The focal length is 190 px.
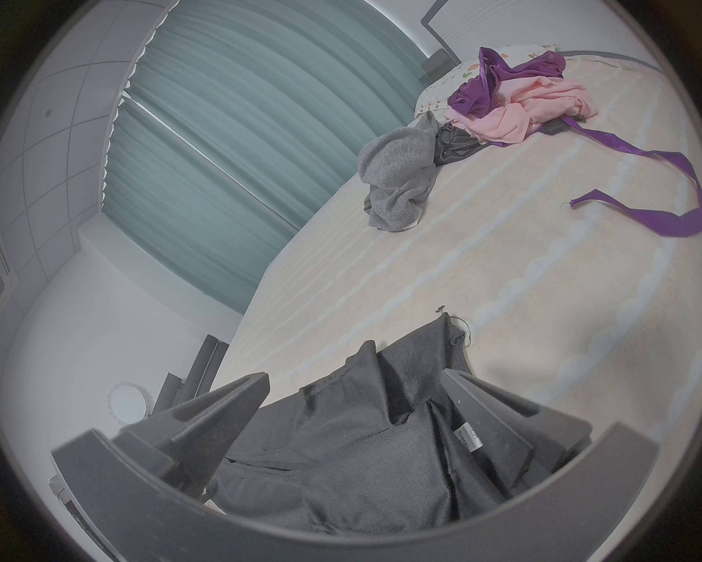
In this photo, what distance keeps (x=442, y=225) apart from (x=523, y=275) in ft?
0.431

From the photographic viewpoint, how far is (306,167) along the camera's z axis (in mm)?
1296

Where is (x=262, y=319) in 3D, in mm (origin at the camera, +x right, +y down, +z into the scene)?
(-322, 139, 651)

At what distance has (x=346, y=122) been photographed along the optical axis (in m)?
1.097

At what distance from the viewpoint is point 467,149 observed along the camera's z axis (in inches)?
10.91

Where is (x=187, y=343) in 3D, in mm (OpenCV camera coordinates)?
(-1987, 756, 1797)

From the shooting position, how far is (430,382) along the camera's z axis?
0.124 meters

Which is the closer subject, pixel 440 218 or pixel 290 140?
pixel 440 218

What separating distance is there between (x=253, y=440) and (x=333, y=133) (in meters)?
1.609

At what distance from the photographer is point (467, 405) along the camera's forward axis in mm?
62

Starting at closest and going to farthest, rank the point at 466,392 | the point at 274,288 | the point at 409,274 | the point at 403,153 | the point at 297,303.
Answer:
the point at 466,392
the point at 409,274
the point at 403,153
the point at 297,303
the point at 274,288

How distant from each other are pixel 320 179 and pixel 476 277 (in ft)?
4.849

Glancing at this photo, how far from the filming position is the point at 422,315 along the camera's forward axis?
0.598ft

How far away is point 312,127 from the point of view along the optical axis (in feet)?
3.631

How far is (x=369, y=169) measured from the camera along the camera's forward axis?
0.327 metres

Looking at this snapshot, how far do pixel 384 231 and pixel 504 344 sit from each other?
0.898ft

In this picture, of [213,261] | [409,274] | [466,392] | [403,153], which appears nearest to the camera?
[466,392]

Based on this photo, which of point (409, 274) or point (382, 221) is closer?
point (409, 274)

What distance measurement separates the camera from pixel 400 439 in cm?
10.8

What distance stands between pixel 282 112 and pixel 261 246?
1176mm

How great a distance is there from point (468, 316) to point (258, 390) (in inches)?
6.36

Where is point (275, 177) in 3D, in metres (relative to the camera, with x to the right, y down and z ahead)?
(-0.593, -0.823, 1.332)

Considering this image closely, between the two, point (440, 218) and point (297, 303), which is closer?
point (440, 218)
